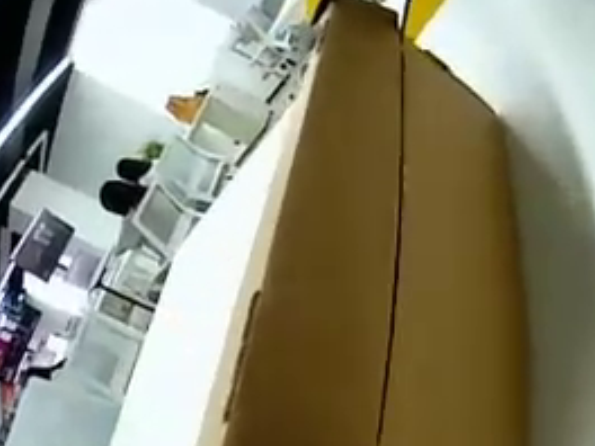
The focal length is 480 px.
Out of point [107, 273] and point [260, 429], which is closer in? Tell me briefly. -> Point [260, 429] is closer.
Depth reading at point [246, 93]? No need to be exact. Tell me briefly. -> It's 5.1 metres away.
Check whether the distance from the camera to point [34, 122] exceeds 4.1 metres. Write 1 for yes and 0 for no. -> 1
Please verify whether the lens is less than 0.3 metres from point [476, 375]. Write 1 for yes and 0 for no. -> 1
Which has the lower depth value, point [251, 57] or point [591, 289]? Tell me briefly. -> Point [591, 289], by the look of it.
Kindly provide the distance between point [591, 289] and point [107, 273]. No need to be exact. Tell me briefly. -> Best guess: 3.8 metres.
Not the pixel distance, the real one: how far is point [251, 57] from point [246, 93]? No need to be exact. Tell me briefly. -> Around 0.5 metres.
